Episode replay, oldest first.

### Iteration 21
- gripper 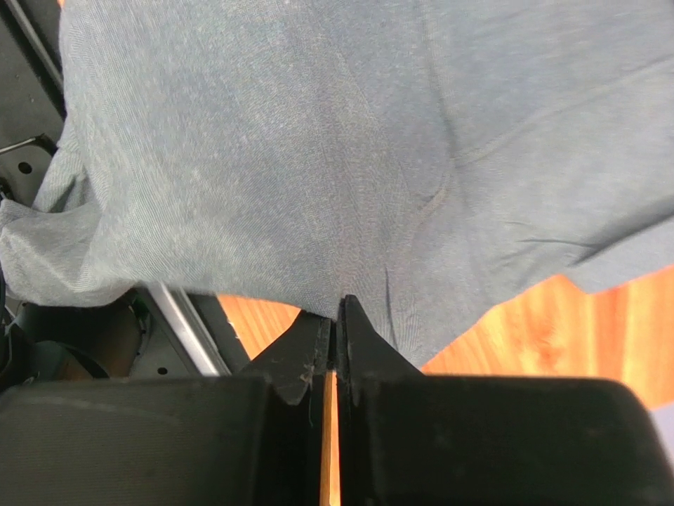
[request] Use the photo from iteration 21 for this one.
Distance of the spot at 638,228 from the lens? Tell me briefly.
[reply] 287 millimeters from the camera.

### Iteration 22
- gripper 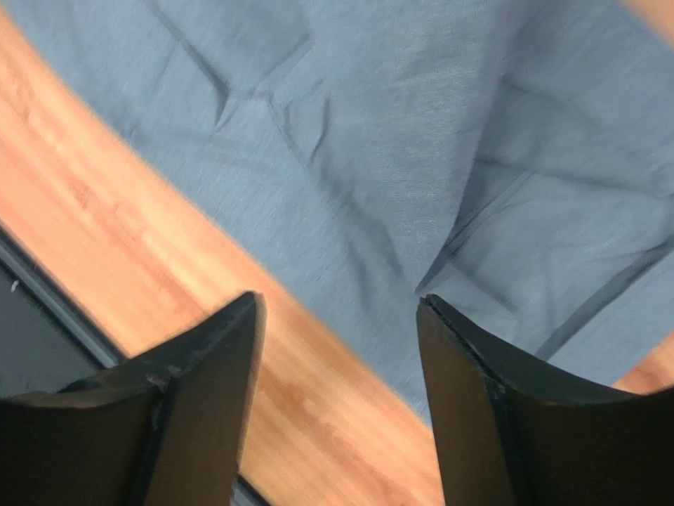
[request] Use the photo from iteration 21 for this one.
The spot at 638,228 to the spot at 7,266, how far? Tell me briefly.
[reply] Approximately 377 millimeters.
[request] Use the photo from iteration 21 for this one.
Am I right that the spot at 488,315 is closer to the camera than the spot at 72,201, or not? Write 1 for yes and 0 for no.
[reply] 0
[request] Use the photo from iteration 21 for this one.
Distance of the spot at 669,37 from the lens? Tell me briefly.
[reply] The spot at 669,37 sits about 239 millimeters away.
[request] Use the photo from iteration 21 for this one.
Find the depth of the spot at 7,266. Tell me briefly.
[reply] Approximately 245 millimeters.
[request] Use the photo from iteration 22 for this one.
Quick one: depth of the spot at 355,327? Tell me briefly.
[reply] Depth: 303 millimeters.
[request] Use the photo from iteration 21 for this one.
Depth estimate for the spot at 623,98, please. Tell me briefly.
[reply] About 251 millimeters.
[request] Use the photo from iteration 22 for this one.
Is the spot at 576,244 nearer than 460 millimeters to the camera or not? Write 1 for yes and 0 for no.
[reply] 1
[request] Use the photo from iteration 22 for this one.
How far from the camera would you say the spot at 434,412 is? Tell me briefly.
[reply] About 120 millimeters from the camera.
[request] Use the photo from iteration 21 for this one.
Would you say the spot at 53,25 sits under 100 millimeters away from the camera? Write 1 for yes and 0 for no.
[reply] 0
